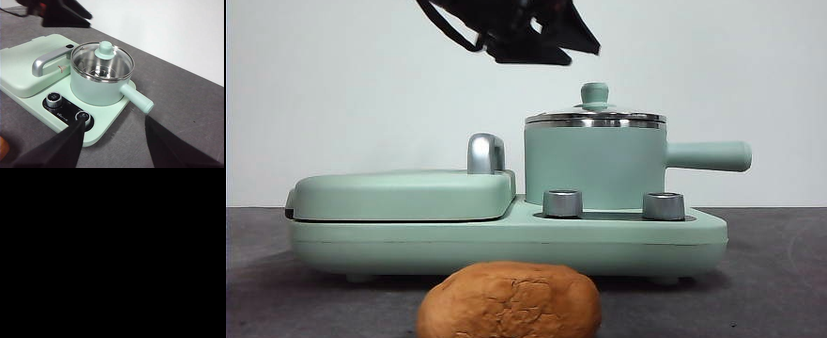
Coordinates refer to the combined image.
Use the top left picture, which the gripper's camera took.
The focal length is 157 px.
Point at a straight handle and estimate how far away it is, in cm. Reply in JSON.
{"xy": [136, 98], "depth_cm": 35.5}
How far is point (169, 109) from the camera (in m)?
0.513
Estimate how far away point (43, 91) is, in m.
0.390
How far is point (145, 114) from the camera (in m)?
0.475
